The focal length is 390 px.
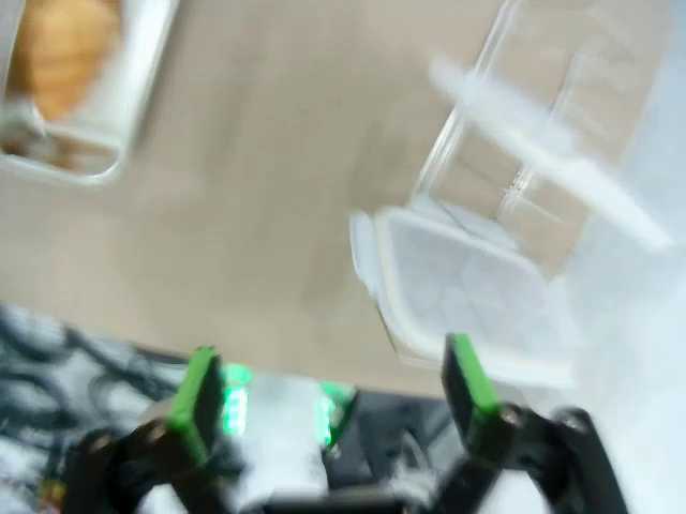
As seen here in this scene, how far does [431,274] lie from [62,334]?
56.3 cm

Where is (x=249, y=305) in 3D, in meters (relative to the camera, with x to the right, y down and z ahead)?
(-0.089, 0.040, 0.364)

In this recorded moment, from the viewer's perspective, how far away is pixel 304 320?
383mm

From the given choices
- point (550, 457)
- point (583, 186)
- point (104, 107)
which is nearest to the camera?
point (550, 457)

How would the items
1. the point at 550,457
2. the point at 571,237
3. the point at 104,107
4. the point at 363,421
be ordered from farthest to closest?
the point at 363,421, the point at 571,237, the point at 104,107, the point at 550,457

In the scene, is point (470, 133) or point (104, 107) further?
point (470, 133)

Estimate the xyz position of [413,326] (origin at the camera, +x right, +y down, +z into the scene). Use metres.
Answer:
(0.040, 0.035, 0.216)

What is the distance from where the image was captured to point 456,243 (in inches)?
12.65

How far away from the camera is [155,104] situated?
25.5 cm

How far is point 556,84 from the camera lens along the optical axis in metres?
0.28

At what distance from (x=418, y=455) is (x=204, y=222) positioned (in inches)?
69.07

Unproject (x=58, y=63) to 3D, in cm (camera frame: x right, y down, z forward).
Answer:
(-19.4, -13.7, 18.9)

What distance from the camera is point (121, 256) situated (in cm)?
31.6

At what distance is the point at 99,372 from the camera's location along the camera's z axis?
547 millimetres

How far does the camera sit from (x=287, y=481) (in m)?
0.45

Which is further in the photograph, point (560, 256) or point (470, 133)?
point (560, 256)

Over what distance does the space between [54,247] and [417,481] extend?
170.9 centimetres

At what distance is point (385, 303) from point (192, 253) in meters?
0.19

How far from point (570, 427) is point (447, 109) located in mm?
268

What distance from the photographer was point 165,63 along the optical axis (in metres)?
0.24

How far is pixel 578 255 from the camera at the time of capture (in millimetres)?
391

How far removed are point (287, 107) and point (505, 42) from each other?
0.19 meters

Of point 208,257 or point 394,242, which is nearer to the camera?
point 394,242
